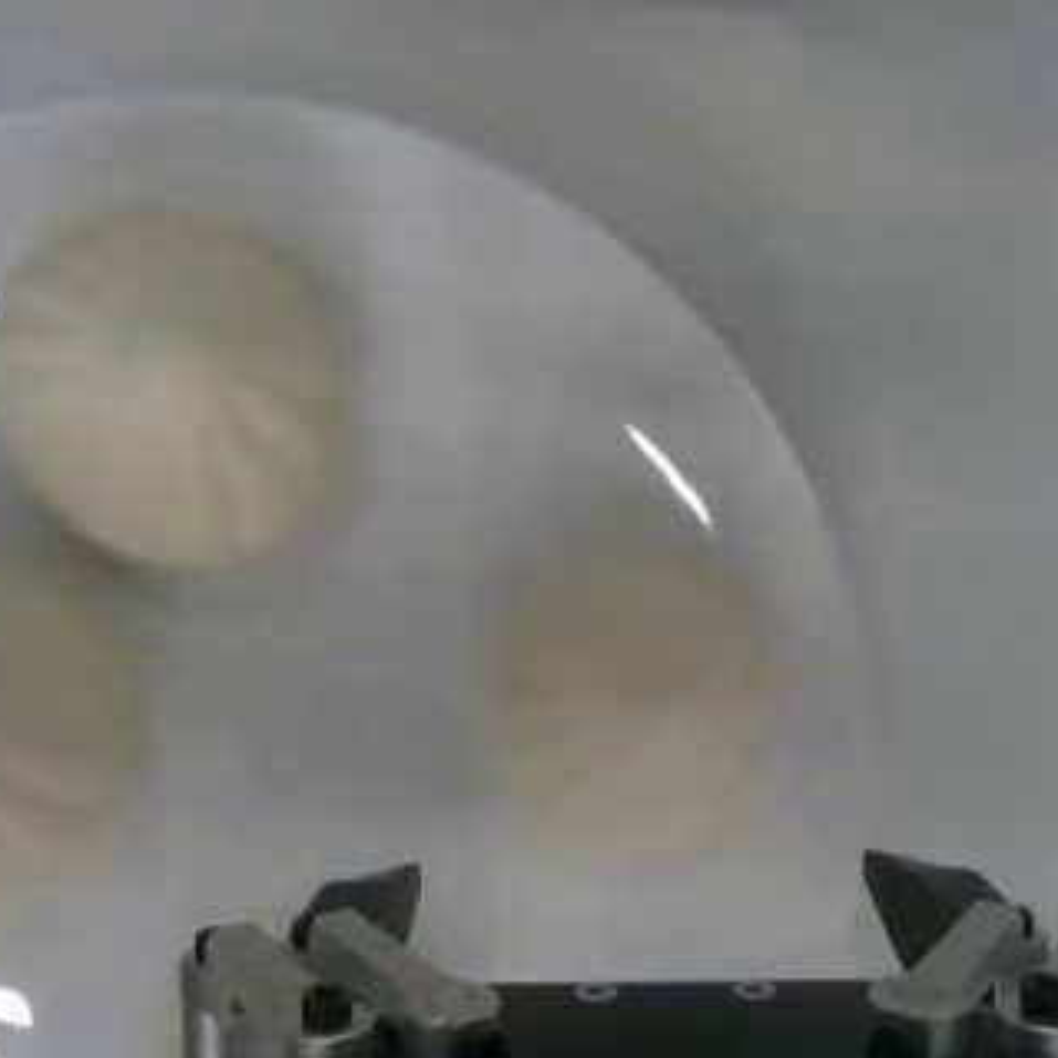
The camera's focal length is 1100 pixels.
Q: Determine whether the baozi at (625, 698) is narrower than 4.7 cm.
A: no
